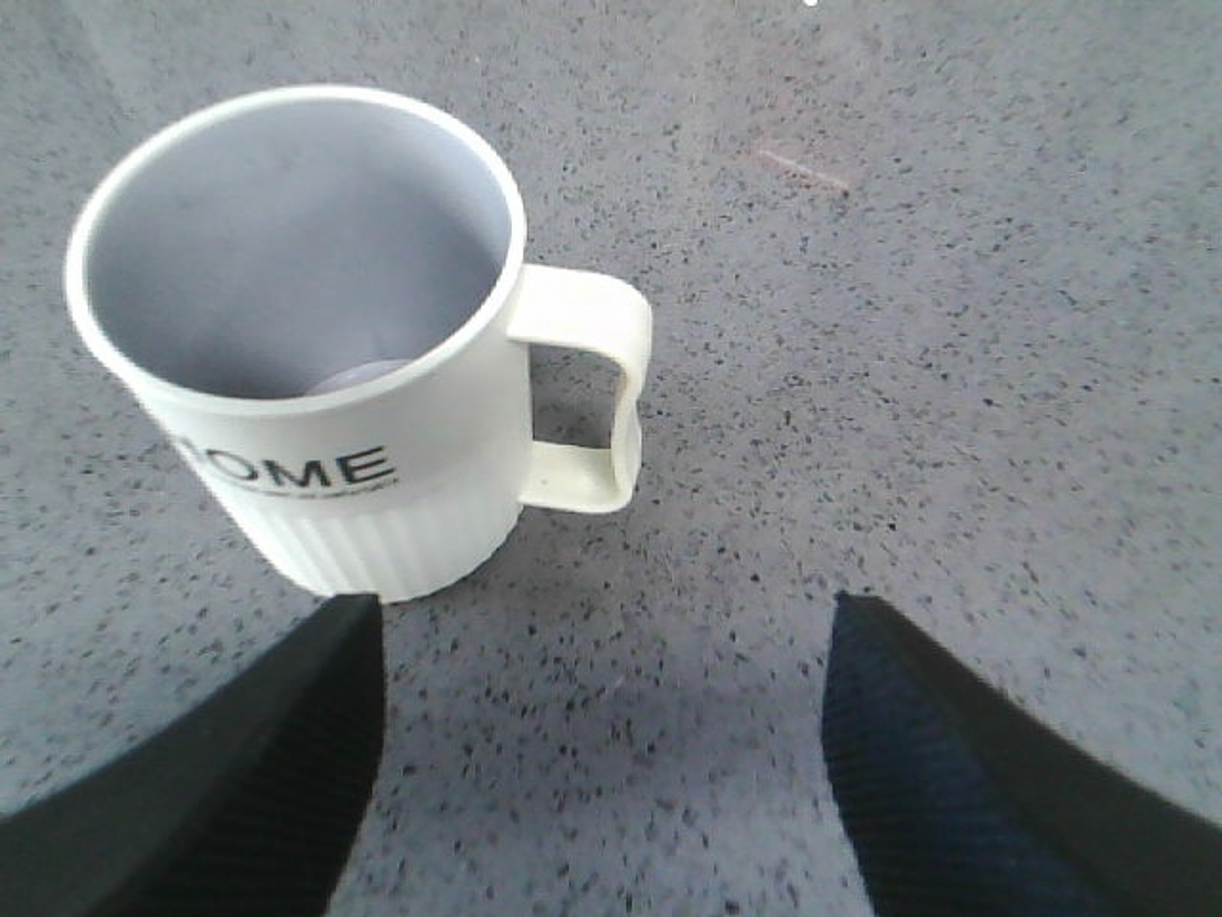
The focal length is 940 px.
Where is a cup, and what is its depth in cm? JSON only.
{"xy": [298, 277], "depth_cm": 23.6}
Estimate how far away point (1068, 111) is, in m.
0.339
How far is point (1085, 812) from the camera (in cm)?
7.0
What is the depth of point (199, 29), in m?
0.354
